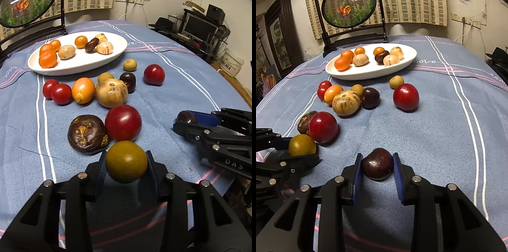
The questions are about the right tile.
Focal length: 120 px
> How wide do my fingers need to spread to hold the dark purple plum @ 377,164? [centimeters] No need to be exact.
3 cm.
